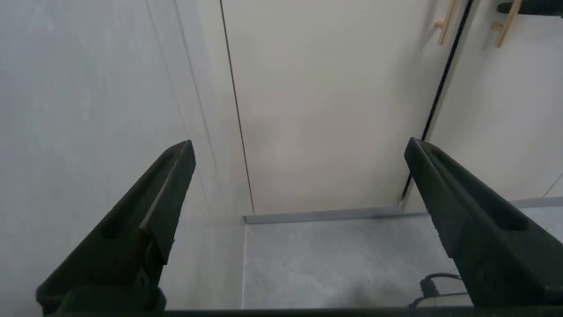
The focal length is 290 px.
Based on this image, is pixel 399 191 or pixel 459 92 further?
pixel 399 191

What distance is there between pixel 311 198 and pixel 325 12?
0.452 meters

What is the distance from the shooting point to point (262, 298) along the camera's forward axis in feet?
2.362

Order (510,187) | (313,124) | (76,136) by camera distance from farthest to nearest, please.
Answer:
(510,187) → (313,124) → (76,136)

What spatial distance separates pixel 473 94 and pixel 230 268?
605 mm

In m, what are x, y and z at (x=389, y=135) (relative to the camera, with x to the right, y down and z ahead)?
(0.236, -0.057, 0.626)

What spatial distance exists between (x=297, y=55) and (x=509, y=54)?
1.269 feet

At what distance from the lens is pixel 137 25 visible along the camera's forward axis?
229mm

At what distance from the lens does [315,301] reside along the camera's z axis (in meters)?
0.713

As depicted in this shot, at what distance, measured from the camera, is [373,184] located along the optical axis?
73.4cm

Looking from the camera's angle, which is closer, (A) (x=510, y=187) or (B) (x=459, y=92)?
(B) (x=459, y=92)

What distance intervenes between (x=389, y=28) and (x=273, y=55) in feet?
0.649

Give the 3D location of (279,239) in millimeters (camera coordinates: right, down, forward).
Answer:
(-6, 228, 838)

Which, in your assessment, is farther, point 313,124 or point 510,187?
point 510,187

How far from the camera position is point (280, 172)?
0.684m

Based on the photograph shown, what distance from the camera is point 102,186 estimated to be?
7.24 inches

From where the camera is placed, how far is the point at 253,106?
0.557 m

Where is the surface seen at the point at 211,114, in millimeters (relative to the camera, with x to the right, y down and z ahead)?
(-111, -75, 456)

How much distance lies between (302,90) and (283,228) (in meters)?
0.462

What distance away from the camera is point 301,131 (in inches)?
23.84

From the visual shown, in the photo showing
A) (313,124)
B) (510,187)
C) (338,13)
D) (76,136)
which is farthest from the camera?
(510,187)

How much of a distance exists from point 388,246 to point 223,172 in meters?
0.548

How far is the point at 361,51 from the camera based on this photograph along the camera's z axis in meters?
0.496
